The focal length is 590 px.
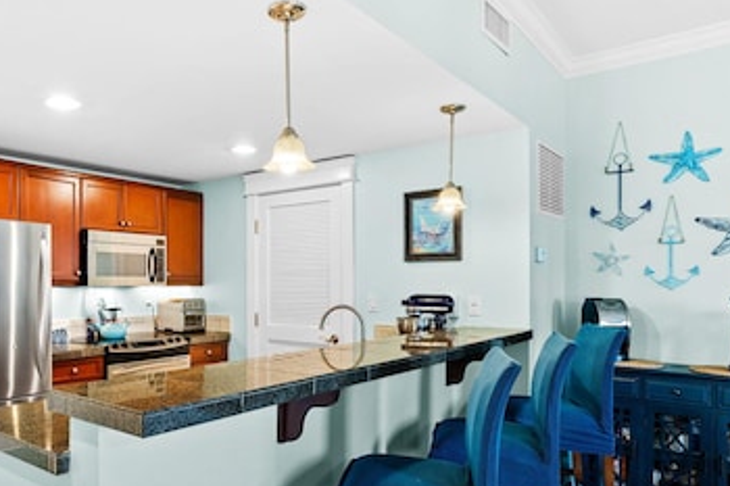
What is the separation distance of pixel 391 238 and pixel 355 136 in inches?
30.3

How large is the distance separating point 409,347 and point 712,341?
2.30 m

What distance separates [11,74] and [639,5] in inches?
128

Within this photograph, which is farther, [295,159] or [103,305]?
[103,305]

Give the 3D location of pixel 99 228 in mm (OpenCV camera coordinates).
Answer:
(-2029, -116, 4229)

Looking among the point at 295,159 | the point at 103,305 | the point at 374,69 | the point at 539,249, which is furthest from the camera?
the point at 103,305

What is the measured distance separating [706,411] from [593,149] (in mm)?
1751

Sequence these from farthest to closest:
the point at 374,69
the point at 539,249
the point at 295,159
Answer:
the point at 539,249 > the point at 374,69 > the point at 295,159

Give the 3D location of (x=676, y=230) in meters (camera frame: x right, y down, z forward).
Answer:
(1.85, -0.05, 4.07)

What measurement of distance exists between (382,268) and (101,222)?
215 cm

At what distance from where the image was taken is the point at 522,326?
143 inches

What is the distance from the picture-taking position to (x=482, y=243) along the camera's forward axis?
381 centimetres

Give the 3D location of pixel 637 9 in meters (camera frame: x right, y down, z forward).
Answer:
(1.42, -1.25, 3.67)

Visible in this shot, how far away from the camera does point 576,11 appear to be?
11.9 feet

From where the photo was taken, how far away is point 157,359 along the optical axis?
165 inches

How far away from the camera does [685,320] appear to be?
399cm

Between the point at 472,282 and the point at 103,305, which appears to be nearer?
the point at 472,282

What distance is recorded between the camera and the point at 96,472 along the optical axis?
1304mm

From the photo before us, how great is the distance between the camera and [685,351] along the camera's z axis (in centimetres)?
397

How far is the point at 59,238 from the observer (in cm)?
393

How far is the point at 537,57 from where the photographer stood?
3.85 metres

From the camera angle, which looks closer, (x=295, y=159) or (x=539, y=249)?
(x=295, y=159)

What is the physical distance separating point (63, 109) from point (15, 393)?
164cm
